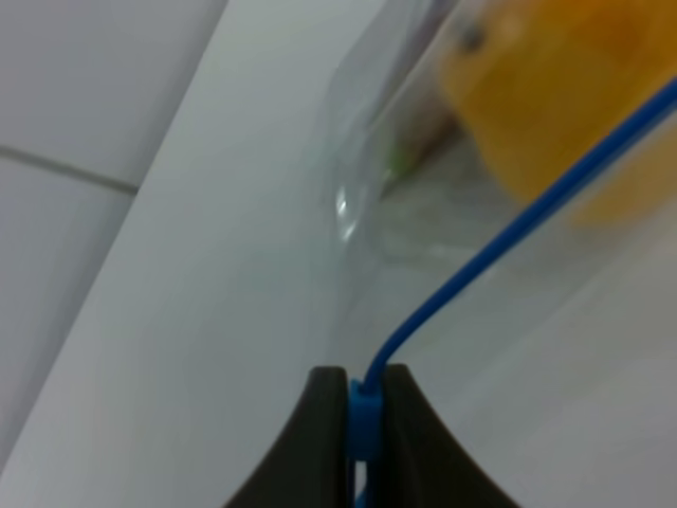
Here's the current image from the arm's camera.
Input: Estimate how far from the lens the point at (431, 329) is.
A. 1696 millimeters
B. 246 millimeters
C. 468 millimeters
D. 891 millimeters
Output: B.
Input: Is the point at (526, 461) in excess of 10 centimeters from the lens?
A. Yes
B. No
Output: A.
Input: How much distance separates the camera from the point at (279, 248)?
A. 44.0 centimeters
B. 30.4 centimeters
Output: B.
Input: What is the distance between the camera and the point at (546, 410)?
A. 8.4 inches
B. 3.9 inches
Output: A.
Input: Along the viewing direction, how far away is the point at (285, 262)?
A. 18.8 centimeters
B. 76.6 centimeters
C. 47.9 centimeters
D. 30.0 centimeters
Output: D.
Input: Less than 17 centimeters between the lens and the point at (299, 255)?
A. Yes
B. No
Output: B.
